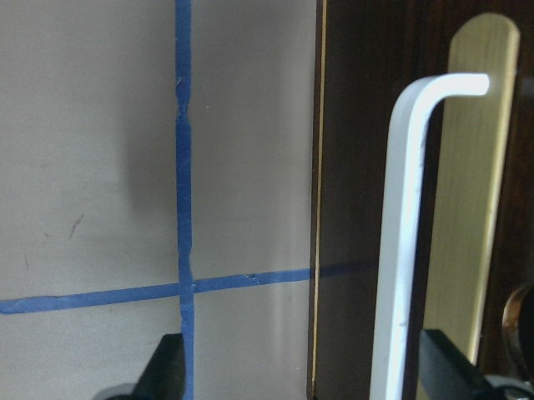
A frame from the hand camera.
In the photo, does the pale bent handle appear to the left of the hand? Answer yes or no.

no

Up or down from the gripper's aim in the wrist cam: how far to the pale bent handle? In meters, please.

up 0.094 m

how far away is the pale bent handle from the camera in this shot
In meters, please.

0.133 m

